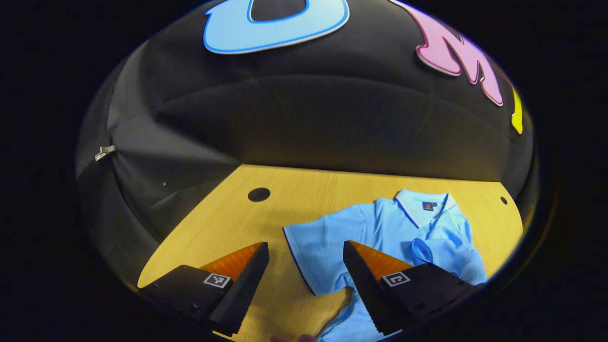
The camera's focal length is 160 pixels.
camera range to the spot at pixel column 194, row 92 (inches) = 10.1
estimated depth of the spot at pixel column 259, row 60 (inches) = 8.3
depth reading for the spot at pixel column 289, row 119 (inches) = 12.4
the spot at pixel column 200, row 192 z-depth (inches) = 17.3
distance from camera to the spot at pixel column 401, row 96 (inches) = 8.8
line length the spot at pixel column 336, row 191 to the spot at pixel column 259, row 60 (inches) = 14.4
depth at the spot at pixel column 336, row 191 (inches) = 14.1
